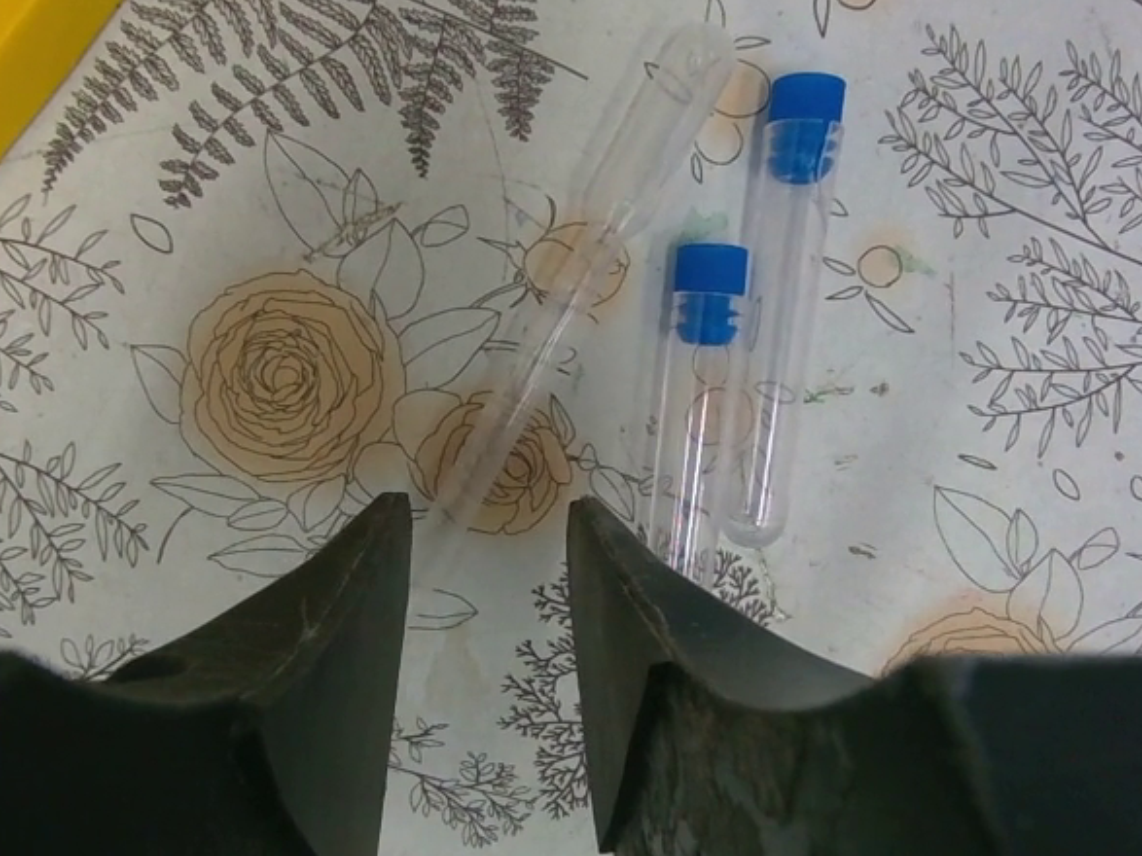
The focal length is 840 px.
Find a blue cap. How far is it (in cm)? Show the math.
Location: (808, 94)
Opposite edges: (796, 184), (810, 72)
Size in pixels = √((810 − 796)² + (184 − 72)²) = 113 px
Physical size ≈ 1.9 cm
Distance = focal length × physical size ÷ size in pixels = 840 × 1.9 ÷ 113 = 14.1 cm
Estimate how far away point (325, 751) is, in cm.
7.6
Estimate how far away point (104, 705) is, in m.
0.04
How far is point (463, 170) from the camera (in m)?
0.15
